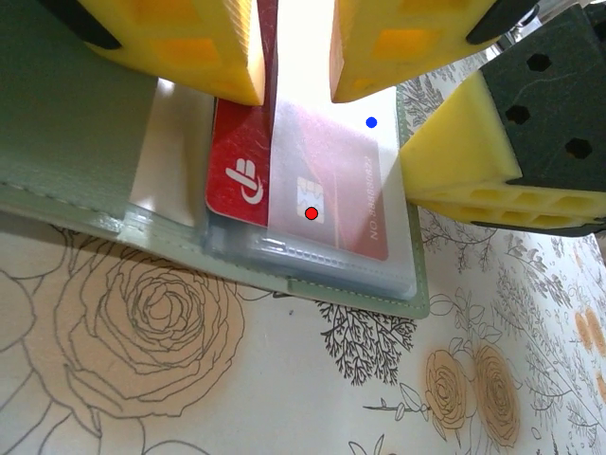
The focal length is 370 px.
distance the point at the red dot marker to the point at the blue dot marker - 51 mm
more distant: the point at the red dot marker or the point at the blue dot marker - The point at the blue dot marker
